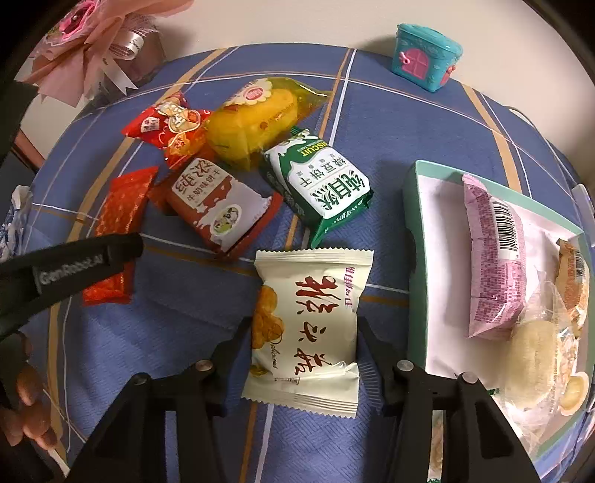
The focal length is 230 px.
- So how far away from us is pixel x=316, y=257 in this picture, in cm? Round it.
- 12 cm
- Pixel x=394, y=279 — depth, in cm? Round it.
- 13 cm
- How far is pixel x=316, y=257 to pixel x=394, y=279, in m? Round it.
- 0.05 m
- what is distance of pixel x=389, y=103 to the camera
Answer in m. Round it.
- 0.18 m
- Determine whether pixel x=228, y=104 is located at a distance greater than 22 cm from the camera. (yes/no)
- no
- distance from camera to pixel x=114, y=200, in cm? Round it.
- 14 cm
